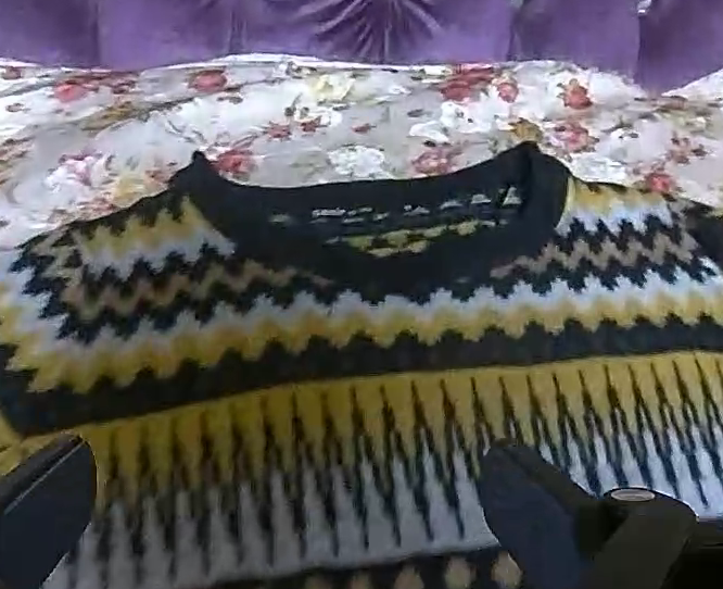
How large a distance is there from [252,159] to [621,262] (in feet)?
0.65

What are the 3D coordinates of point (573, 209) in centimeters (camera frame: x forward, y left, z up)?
(39.7, -10.7, 4.2)

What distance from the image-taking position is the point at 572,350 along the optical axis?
0.33m

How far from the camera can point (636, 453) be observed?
29.4 centimetres

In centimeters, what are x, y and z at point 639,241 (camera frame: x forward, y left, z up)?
(38.6, -13.9, 2.5)

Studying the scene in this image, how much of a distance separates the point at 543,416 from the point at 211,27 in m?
0.34

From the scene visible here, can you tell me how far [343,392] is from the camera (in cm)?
30.7

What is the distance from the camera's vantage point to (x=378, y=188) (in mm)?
402

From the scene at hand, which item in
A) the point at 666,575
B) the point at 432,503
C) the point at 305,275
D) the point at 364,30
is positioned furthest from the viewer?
the point at 364,30

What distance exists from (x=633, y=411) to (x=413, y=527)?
0.350 feet

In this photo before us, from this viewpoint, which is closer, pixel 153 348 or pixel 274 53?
pixel 153 348

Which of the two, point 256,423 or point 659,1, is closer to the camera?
point 256,423

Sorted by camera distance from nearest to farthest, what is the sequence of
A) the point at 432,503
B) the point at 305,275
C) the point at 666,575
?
the point at 666,575, the point at 432,503, the point at 305,275

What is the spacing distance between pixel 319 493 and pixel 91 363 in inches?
4.20

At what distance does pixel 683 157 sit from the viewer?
461 millimetres

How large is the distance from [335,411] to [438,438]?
0.04 metres

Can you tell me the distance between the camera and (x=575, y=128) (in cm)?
46.6

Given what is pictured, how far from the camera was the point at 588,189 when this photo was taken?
408 millimetres

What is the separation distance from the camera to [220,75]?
478mm

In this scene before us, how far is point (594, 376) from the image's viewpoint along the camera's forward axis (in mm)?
322

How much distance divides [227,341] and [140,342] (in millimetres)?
35

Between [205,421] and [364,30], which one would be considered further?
[364,30]

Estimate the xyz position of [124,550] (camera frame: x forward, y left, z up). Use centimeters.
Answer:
(24.7, 7.6, -8.4)
